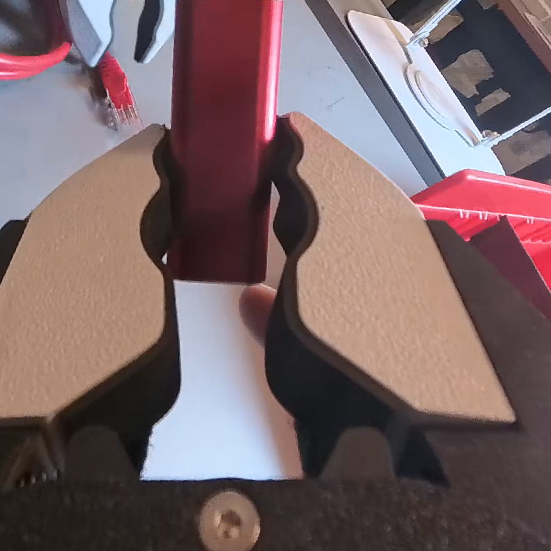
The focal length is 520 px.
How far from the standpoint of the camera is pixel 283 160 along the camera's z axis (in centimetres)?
11.5

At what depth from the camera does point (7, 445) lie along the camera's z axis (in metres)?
0.063

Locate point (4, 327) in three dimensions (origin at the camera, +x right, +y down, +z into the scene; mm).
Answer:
(-39, 7, 74)

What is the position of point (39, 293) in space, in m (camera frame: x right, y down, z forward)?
(-0.037, 0.002, 0.079)

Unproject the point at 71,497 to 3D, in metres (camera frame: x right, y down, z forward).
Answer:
(-0.021, 0.021, 0.056)

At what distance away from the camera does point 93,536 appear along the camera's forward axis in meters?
0.054

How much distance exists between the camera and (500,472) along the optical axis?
2.60 inches

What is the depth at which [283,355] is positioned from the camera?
0.082 m

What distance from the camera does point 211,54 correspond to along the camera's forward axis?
0.327ft

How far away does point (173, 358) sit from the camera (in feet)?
0.249

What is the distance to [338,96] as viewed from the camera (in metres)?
0.413

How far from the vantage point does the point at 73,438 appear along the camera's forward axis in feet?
0.209
